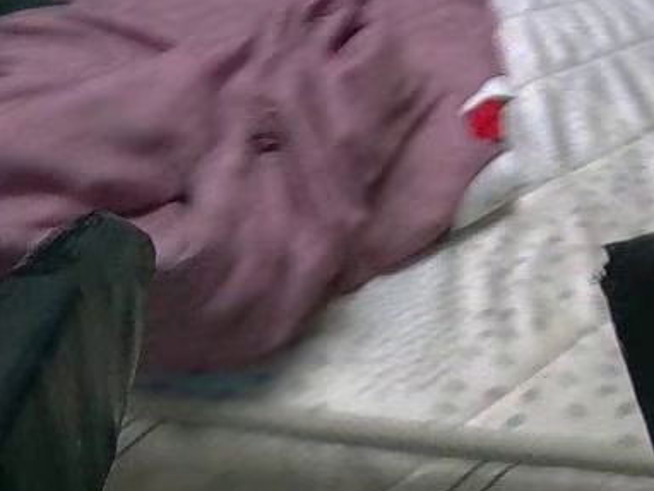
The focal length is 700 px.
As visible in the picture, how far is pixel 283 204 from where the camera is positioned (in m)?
0.29

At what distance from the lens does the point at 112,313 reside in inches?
3.22

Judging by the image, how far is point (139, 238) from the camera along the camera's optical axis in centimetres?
9.7

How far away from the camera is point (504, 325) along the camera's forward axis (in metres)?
0.35

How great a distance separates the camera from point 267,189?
0.960ft

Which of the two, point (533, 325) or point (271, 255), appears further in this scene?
point (533, 325)

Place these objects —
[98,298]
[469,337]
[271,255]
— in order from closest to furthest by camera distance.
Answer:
[98,298]
[271,255]
[469,337]

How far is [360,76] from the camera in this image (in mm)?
322

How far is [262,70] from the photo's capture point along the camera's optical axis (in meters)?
0.36

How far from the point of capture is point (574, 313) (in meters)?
0.36

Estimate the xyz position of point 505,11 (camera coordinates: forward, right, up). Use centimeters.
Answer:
(66.5, 17.4, 22.8)

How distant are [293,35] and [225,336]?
0.597 ft

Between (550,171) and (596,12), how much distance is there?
0.993 ft

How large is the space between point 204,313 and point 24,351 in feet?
0.65

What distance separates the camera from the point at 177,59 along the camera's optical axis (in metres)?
0.36

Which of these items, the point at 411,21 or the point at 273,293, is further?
the point at 411,21

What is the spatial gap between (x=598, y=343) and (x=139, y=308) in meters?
0.30

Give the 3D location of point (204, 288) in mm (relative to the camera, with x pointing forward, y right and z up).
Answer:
(254, -45, -16)

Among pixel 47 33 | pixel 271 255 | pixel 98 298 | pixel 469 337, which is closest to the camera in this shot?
pixel 98 298

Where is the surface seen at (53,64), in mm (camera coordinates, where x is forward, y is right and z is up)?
(468, -187, 124)

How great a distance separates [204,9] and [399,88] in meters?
0.28

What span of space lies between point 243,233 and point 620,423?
188 mm

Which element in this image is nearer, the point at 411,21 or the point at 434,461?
the point at 434,461
